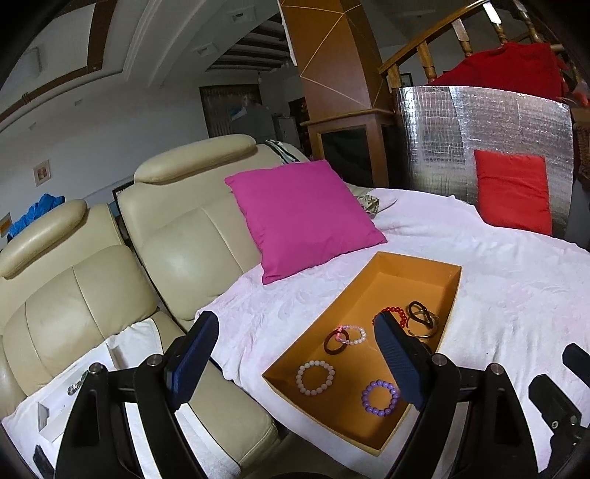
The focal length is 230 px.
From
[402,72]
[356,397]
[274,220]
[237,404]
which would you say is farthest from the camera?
[402,72]

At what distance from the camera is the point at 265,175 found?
66.9 centimetres

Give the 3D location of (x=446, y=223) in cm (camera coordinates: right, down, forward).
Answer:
(51.3, -10.3, 63.9)

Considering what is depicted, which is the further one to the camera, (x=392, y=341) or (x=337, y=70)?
(x=337, y=70)

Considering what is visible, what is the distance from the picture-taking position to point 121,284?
0.561m

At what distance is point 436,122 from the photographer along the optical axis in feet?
2.703

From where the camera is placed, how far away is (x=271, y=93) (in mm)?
4259

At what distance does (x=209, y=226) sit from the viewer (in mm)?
637

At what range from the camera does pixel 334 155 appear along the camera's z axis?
44.23 inches

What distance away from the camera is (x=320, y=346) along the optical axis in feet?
1.225

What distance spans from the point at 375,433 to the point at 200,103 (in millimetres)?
4938

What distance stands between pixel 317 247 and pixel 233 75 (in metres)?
5.128

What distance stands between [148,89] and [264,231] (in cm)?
435.8

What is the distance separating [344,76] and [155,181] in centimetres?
95.7

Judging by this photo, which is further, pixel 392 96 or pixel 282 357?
pixel 392 96

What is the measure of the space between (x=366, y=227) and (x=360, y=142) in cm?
57.5

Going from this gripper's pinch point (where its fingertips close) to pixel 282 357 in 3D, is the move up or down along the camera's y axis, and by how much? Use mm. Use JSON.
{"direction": "down", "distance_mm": 121}

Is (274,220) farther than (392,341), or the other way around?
(274,220)

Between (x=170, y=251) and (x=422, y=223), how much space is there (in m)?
0.799

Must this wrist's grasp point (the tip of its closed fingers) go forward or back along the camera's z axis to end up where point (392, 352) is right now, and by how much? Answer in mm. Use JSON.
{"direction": "back", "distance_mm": 45}

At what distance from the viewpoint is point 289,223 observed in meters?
0.609

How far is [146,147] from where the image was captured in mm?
3002

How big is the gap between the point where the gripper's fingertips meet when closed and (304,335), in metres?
0.232

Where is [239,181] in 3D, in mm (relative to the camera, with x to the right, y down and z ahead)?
(-170, -224, 671)

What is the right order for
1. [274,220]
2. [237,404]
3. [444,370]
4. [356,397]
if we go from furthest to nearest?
[274,220]
[237,404]
[356,397]
[444,370]

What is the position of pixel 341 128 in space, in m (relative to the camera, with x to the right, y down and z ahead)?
(0.236, -0.627, 0.999)

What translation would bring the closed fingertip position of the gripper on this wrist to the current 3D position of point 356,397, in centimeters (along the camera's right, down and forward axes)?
(8.9, 17.2, 14.0)
